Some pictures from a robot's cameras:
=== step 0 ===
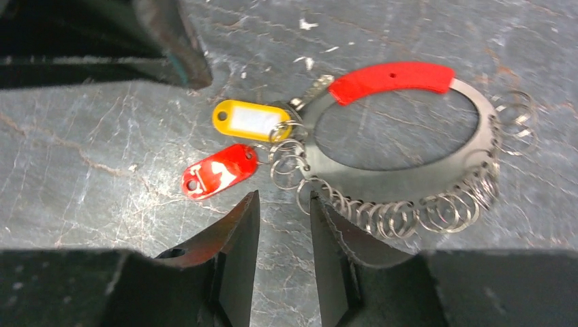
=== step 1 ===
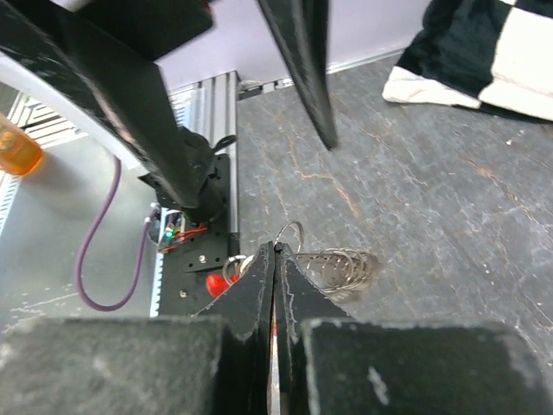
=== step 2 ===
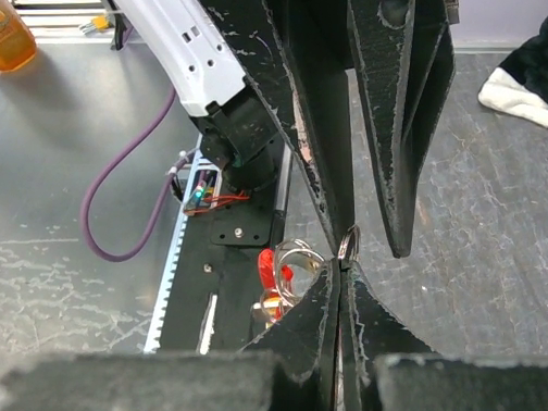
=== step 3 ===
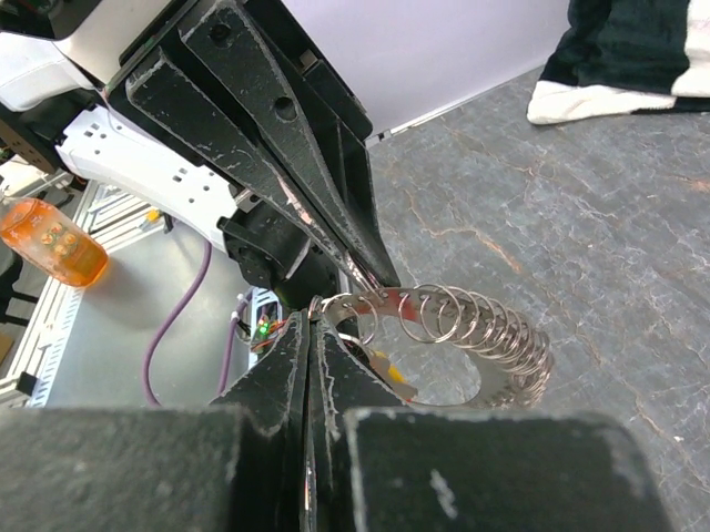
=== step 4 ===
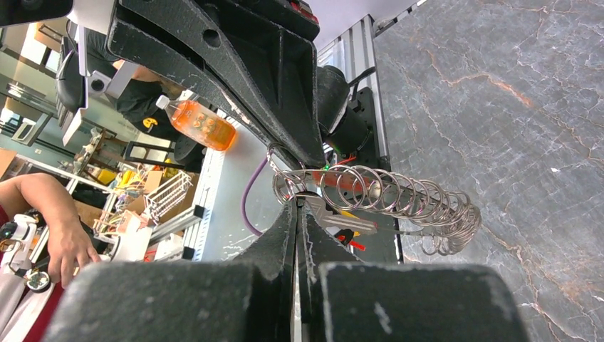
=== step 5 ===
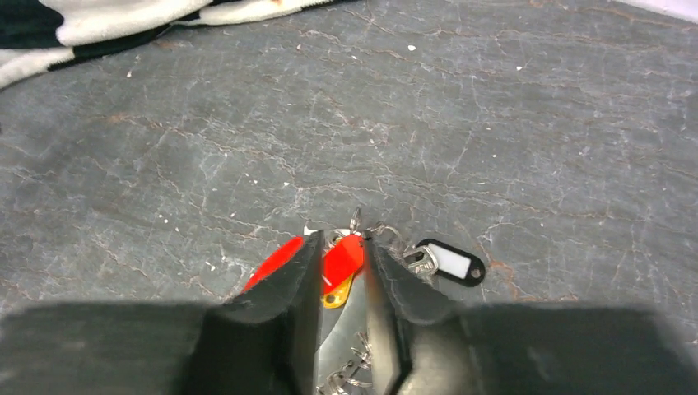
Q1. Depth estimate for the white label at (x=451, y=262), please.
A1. 9.6 inches.

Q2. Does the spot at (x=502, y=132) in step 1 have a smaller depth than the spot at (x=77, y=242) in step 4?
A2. Yes.

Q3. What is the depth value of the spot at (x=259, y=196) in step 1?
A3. 21.9 inches.

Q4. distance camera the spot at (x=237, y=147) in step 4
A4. 31.2 inches.

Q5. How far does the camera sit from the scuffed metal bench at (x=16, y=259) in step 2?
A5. 23.6 inches.

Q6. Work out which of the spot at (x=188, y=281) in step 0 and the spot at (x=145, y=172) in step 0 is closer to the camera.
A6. The spot at (x=188, y=281) in step 0.

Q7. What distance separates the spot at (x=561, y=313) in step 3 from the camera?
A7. 16.6 inches.

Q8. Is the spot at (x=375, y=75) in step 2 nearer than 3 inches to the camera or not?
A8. No.

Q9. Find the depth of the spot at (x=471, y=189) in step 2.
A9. 21.3 inches.

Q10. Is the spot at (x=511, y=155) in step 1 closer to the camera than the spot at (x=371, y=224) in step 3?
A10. No.

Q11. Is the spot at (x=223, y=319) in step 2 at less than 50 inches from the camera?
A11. Yes.

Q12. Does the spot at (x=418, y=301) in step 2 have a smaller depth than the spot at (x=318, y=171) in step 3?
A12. No.

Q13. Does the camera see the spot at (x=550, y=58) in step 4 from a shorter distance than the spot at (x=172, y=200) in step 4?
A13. Yes.

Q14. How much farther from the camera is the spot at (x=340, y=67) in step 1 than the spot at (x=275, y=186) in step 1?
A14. 3.8 inches.

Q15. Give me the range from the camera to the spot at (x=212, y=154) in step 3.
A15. 7.0 inches.

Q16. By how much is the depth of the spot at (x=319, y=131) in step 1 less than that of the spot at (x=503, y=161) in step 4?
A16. 6.7 inches.

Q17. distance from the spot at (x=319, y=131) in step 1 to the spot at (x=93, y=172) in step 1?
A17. 25.9 inches.

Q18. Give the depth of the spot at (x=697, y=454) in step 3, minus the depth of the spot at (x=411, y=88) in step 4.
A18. -5.1 inches.

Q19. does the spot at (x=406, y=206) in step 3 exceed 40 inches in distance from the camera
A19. No.

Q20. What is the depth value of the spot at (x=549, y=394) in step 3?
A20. 15.1 inches.

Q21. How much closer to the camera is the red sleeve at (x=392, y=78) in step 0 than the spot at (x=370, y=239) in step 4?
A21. 8.0 inches.

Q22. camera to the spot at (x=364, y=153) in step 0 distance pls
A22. 7.4 inches.

